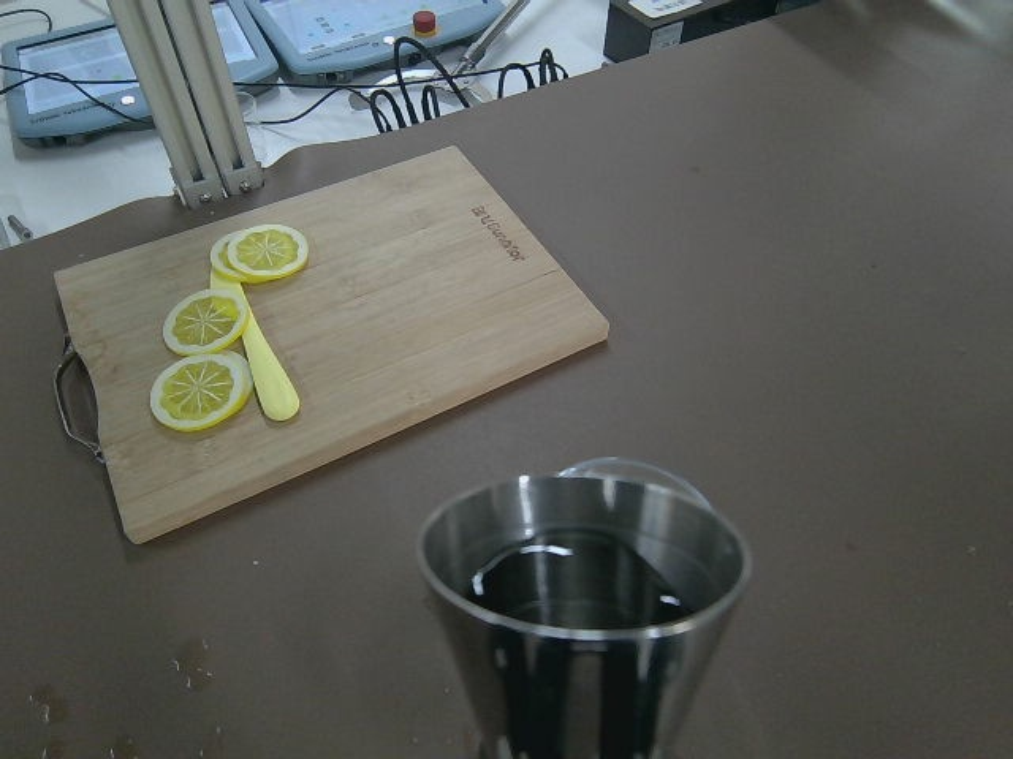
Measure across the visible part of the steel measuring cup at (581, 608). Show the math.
Physical span ≈ 9.4 cm
Edge pixels: (437, 608), (735, 608)
Span in the image = 735 - 437 = 298 px
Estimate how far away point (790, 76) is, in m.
0.743
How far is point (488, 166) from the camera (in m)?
0.645
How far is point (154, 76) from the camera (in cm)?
51.7
